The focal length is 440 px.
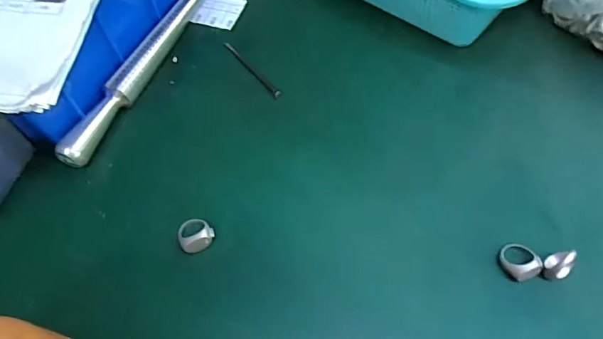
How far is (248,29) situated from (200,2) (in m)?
0.055

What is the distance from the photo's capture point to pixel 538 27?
371 mm

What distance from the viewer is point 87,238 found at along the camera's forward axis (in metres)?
0.298

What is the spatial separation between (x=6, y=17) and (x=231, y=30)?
0.168 meters

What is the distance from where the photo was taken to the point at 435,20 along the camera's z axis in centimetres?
35.2

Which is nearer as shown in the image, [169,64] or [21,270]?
[21,270]

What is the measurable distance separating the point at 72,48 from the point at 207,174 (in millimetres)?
115

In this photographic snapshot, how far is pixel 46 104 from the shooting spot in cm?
24.0

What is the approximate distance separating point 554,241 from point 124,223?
278mm

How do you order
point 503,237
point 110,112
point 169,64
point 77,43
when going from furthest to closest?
point 169,64 > point 110,112 > point 503,237 > point 77,43

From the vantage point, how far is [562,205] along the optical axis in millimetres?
290

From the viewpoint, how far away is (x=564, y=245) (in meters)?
0.276

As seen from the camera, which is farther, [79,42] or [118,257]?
[118,257]

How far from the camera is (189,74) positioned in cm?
36.4

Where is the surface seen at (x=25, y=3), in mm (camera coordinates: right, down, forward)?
(-169, -101, 273)

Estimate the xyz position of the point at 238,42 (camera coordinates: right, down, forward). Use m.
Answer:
(-0.053, -0.108, 0.378)

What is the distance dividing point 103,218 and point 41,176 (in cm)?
5.8

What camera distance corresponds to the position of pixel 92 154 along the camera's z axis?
1.045ft

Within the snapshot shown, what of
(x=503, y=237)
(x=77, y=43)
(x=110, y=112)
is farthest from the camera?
(x=110, y=112)

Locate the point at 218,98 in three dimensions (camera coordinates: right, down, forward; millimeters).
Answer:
(-65, -55, 348)

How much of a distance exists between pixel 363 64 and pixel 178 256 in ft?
0.675

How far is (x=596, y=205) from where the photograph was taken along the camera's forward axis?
0.289 metres
